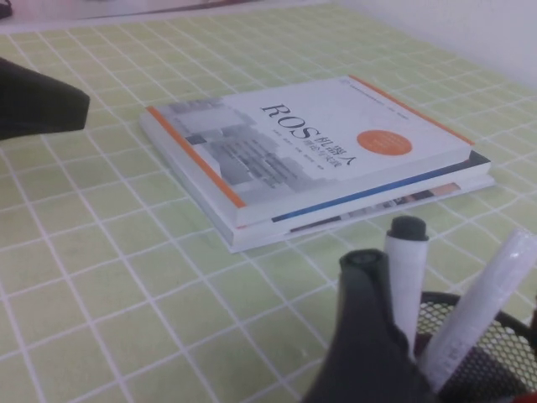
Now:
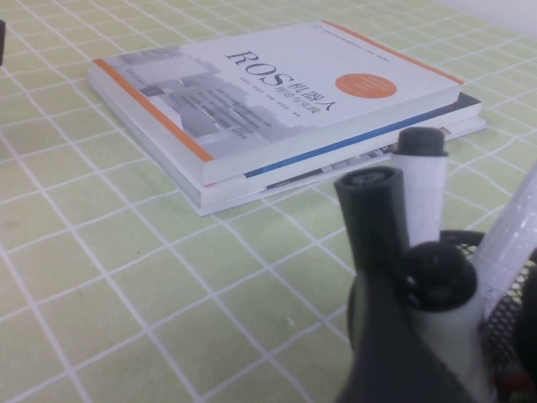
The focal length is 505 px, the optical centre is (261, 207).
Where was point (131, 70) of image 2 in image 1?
[178, 119]
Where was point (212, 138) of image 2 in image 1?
[246, 186]
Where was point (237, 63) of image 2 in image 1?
[270, 115]
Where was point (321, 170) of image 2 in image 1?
[340, 218]
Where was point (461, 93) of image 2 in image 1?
[472, 151]
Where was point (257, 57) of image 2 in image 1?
[288, 110]
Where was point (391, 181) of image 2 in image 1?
[379, 264]
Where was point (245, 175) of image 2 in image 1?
[272, 219]
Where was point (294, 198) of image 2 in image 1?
[313, 242]
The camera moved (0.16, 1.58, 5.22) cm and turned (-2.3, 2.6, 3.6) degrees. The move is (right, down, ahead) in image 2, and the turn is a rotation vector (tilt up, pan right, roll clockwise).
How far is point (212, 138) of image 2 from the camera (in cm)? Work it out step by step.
Same point in image 1: (246, 186)
Lens distortion: small
Corrected for the turn = (246, 186) rotated by (2.3, -2.6, -3.6) degrees = (221, 167)
Shift in y = 167 − 138 = 29 px
Pixels from centre = 167 − 207 = -40 px
Depth = (focal length × move down − pixels from centre × move ahead) ÷ shift = (505 × 1.58 − (-40) × 5.22) ÷ 29 = (797.9 − (-208.8)) ÷ 29 = 1006.7 ÷ 29 = 34.7 cm
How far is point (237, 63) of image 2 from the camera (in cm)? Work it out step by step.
Same point in image 1: (270, 115)
Lens distortion: small
Corrected for the turn = (270, 115) rotated by (2.3, -2.6, -3.6) degrees = (241, 94)
Shift in y = 94 − 63 = 31 px
Pixels from centre = 94 − 207 = -113 px
Depth = (focal length × move down − pixels from centre × move ahead) ÷ shift = (505 × 1.58 − (-113) × 5.22) ÷ 31 = (797.9 − (-589.86)) ÷ 31 = 1387.76 ÷ 31 = 44.8 cm
